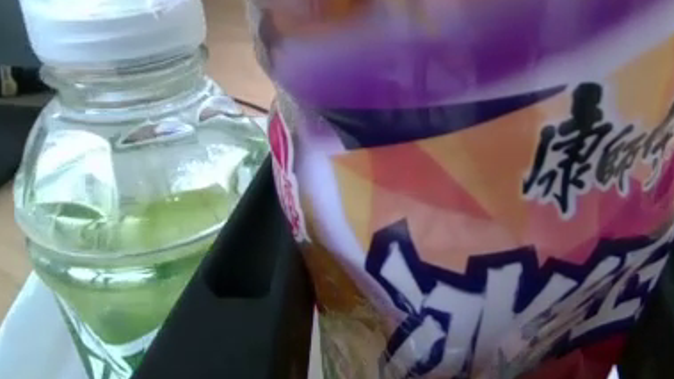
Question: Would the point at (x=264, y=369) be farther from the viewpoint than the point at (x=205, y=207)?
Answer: no

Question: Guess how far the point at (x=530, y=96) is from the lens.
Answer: 5.6 cm

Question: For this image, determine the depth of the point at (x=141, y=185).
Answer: 13.7 cm

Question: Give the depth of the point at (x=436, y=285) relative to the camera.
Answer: 7.1 cm

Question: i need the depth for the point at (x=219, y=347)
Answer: 7.5 cm

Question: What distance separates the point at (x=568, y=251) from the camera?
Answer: 6.7 cm

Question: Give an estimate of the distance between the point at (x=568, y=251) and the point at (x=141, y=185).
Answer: 10.0 cm

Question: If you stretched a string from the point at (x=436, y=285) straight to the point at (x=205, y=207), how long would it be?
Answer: 8.6 cm

